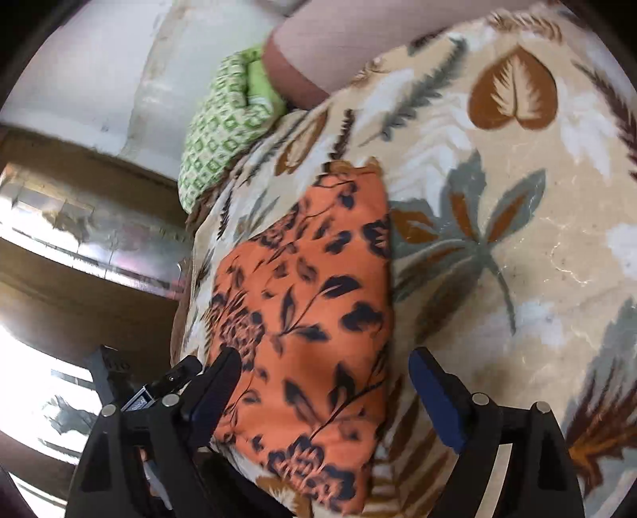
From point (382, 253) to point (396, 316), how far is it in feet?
0.169

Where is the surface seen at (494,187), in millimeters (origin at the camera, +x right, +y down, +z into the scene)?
(137, -74, 149)

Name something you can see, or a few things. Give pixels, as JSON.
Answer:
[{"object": "cloth", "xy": [306, 302]}]

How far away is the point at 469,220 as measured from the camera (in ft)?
0.526

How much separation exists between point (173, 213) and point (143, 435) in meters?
1.287

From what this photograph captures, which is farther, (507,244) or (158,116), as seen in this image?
(158,116)

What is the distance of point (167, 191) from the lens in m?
1.036

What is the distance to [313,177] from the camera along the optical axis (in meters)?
0.352

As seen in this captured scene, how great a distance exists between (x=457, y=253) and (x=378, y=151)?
17.3cm

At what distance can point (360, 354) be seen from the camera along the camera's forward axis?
16.6 centimetres

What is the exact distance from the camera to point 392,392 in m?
0.165

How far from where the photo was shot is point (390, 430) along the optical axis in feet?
0.501

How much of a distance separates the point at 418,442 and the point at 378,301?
110 mm

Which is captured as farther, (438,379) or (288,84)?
(288,84)

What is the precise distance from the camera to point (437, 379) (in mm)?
82

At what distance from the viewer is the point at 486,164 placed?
0.157 meters

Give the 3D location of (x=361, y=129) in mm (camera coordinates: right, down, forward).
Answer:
(56, -214, 298)

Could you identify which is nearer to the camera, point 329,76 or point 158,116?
point 329,76
